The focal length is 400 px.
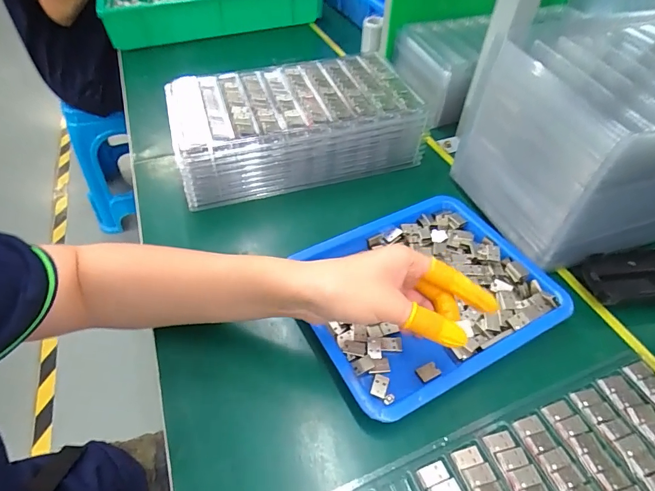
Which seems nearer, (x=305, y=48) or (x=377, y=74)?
(x=377, y=74)

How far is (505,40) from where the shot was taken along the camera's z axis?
376 millimetres

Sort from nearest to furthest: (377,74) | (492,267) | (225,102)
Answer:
(492,267)
(225,102)
(377,74)

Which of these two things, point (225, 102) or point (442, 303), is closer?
point (442, 303)

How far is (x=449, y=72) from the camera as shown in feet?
1.745

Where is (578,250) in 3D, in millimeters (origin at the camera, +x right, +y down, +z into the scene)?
(233, 5, 383)

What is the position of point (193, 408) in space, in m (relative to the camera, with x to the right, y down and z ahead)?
(-0.109, 0.132, 0.318)

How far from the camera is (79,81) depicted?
1056mm

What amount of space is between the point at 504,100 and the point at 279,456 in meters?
0.401

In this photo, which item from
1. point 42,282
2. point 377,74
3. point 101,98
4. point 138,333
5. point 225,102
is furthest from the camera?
point 101,98

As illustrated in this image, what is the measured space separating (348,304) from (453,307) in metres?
0.088

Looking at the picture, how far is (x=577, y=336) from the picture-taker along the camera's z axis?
0.366 metres

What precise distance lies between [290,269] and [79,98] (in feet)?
3.749

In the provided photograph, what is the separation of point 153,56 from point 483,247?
663 millimetres

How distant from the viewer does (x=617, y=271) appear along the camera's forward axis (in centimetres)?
40.6

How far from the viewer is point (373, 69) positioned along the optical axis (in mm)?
529

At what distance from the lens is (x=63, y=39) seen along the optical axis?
3.221 feet

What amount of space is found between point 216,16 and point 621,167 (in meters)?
0.840

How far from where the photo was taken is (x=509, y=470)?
0.285 metres

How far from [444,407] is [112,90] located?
3.645 ft

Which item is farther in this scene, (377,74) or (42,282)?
(377,74)

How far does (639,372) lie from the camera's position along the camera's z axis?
338 mm

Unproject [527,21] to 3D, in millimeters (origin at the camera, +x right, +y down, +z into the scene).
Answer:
(211, -238, 436)
